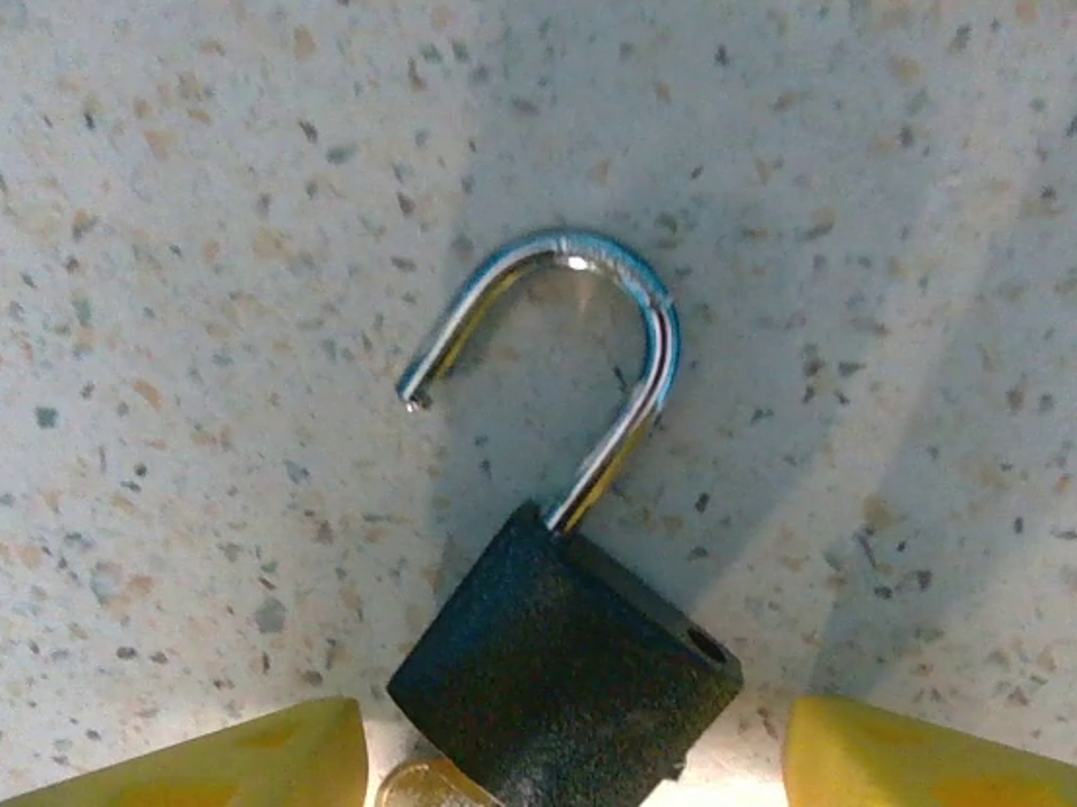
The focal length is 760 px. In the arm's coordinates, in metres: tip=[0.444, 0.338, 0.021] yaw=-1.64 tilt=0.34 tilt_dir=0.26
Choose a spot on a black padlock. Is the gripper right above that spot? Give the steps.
Black padlock: at (561, 701)
Where the gripper would land: (574, 736)
Offset right in the image ≈ -0.001 m
Offset up in the image ≈ 0.008 m
Image right, in the arm's axes = (cos(yaw), sin(yaw)) = (cos(-1.64), sin(-1.64)) = (-0.069, -0.998)
Image up, in the arm's axes = (-sin(yaw), cos(yaw)) = (0.998, -0.069)
Move = offset right × image right + offset up × image up = -0.001 × (-0.069, -0.998) + 0.008 × (0.998, -0.069) = (0.008, 0.000) m
New position = tip + move = (0.444, 0.338) + (0.008, 0.000) = (0.452, 0.338) m
Length of the move = √(0.008² + 0.000²) = 0.008 m
Lined up (within 0.02 m)? 0.008 < 0.02, so yes
